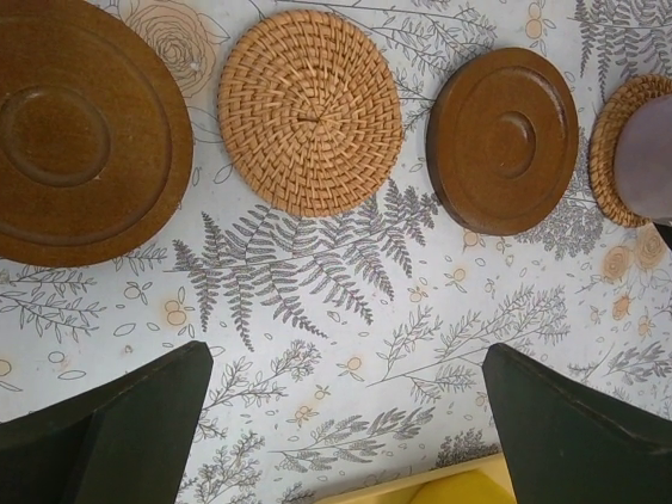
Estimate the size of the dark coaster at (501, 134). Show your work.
Real span ≈ 10.7 cm
Edge pixels: (502, 49), (502, 234)
Span in the image = 234 - 49 = 185 px
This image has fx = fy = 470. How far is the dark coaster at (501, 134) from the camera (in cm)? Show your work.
Distance = focal length × real span / span in the image = 470 × 10.7 / 185 = 27.2 cm
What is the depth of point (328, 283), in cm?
26.3
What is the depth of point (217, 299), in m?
0.240
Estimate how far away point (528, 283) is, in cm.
32.4
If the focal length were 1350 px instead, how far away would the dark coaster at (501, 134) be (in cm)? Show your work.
Distance = focal length × real span / span in the image = 1350 × 10.7 / 185 = 78.1 cm
